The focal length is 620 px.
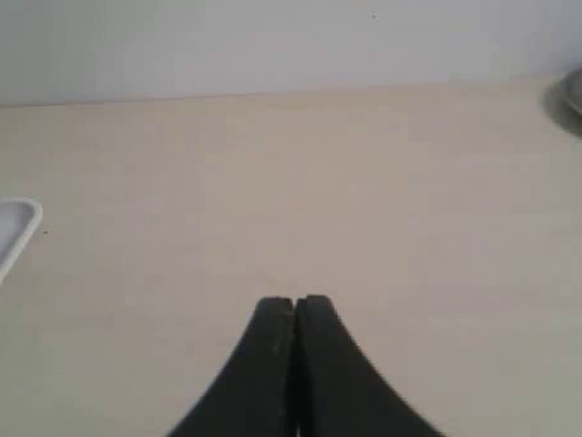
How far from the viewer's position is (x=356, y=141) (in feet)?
1.880

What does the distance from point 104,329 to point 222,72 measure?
1.145 feet

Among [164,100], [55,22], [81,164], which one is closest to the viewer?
[81,164]

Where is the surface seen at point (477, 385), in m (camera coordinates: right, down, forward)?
(0.098, 0.087, 0.339)

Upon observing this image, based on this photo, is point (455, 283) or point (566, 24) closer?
point (455, 283)

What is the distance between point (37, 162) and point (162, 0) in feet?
0.649

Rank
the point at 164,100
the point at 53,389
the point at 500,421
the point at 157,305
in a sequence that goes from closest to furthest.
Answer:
the point at 500,421 → the point at 53,389 → the point at 157,305 → the point at 164,100

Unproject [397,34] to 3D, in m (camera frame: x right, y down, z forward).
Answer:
(0.109, -0.189, 0.631)

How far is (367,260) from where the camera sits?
0.431 m

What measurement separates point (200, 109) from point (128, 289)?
0.910ft

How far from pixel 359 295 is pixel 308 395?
12.39 inches

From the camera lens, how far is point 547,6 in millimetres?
618

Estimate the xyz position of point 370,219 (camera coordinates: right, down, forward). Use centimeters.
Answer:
(6.0, 0.1, 46.9)

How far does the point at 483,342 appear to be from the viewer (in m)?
0.364

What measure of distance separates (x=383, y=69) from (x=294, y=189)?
22.0 cm

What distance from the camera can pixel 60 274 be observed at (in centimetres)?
42.7

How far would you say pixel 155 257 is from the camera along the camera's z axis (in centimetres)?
44.0

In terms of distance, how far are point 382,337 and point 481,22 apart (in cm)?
39.6

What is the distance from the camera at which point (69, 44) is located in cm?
62.8

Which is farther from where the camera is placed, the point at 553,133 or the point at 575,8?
the point at 575,8

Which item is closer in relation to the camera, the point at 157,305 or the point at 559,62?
the point at 157,305

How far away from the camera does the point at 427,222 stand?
0.462m

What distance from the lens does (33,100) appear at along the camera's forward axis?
66.8 centimetres
